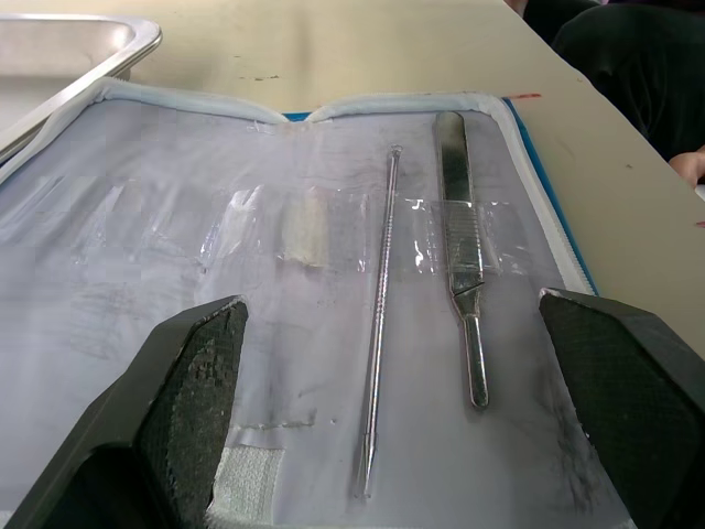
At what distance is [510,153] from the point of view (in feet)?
0.528

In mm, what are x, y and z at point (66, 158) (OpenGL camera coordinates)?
(-113, 41, -168)

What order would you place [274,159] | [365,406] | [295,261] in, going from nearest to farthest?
[365,406] < [295,261] < [274,159]

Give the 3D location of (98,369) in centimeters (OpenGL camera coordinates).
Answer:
(-6.0, -2.5, -10.2)

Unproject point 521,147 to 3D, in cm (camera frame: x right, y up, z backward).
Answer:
(6.3, 4.4, -16.2)

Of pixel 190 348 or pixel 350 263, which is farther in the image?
pixel 350 263

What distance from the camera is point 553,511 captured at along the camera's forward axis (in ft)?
0.255

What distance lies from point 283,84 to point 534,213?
161mm

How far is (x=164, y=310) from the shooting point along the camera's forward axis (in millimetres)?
115

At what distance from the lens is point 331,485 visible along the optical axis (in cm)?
8.4

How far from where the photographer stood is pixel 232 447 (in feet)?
0.293

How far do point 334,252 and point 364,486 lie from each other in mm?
63

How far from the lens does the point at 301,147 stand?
16.8 cm

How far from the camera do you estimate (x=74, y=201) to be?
148 mm

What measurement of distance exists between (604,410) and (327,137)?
0.135 meters

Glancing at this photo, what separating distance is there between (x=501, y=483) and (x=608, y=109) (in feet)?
0.582

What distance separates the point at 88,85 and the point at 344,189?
141mm

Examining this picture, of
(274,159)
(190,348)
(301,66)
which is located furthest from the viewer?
(301,66)

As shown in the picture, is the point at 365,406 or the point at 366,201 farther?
the point at 366,201

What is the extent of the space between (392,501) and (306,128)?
0.142 metres

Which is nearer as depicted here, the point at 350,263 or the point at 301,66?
the point at 350,263

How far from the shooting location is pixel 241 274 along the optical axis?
124 millimetres

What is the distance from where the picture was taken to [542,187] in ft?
0.473
